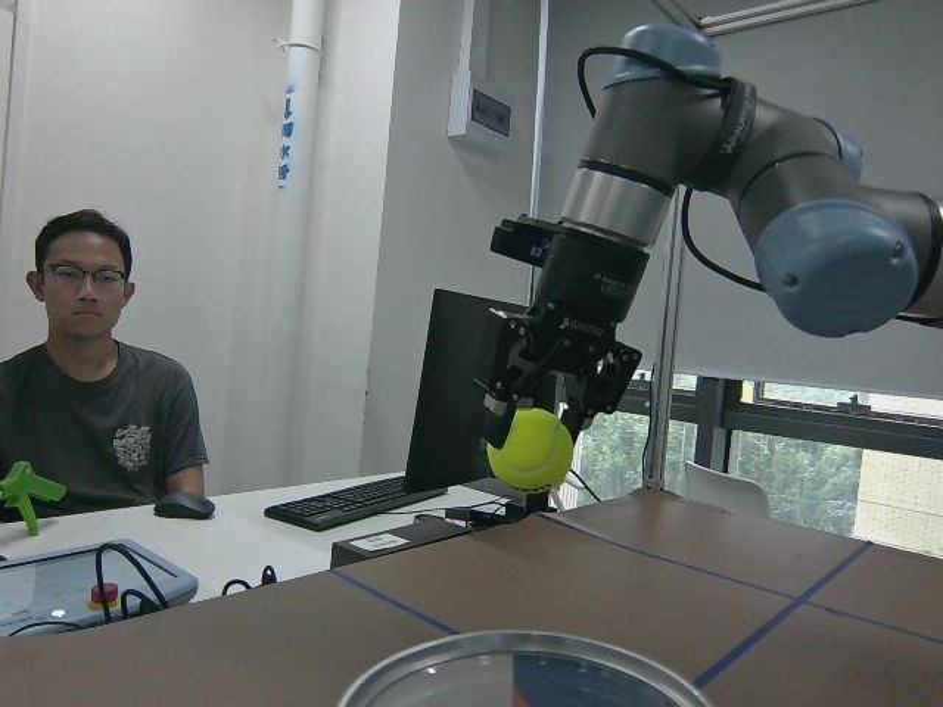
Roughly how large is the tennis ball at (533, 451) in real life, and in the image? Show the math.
Physical span ≈ 6.2 cm
Endpoints: (507, 484), (559, 421)
Apparent span = √((559 − 507)² + (484 − 421)²) = 82 px
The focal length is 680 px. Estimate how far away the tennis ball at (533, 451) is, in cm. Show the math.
Depth = focal length × physical span / apparent span = 680 × 6.2 / 82 = 51.4 cm
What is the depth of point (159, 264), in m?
2.428
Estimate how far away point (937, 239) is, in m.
0.415
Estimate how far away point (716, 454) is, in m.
2.659
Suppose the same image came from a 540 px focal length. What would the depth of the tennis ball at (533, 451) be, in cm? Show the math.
Depth = focal length × physical span / apparent span = 540 × 6.2 / 82 = 40.8 cm
